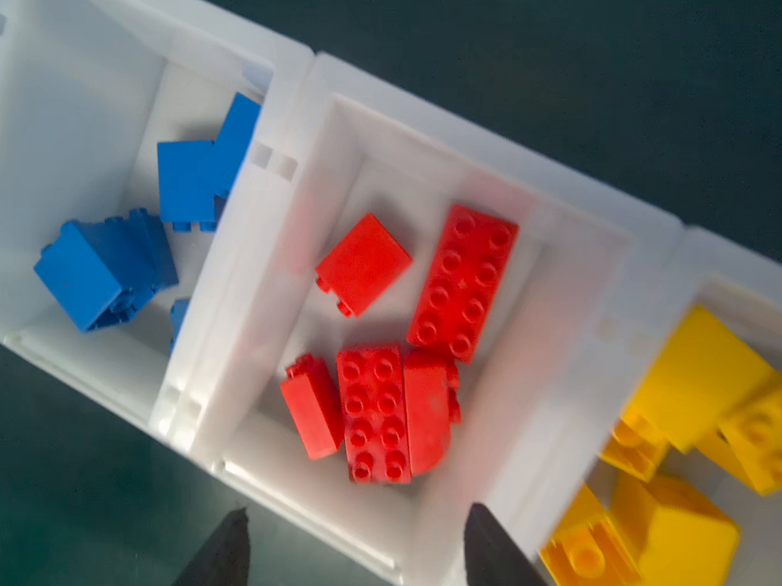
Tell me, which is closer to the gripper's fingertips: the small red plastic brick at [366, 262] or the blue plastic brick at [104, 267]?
small red plastic brick
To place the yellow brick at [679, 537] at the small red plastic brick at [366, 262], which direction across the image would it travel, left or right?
left
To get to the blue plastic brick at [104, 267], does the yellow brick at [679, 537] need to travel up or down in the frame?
up
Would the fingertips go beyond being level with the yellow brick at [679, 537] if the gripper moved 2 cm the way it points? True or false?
False
